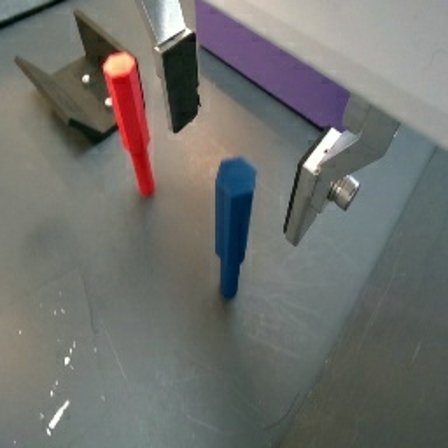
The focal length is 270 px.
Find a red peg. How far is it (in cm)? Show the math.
Location: (130, 119)
Opposite edges: (119, 127), (145, 121)
Size in pixels = sqrt((145 - 119)^2 + (127 - 121)^2) = 27 px
True size ≈ 2.0 cm
Distance from the camera = focal length * true size / size in pixels = 270 * 2.0 / 27 = 20.0 cm
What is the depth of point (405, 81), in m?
0.058
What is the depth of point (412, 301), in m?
0.182
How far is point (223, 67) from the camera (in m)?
0.366
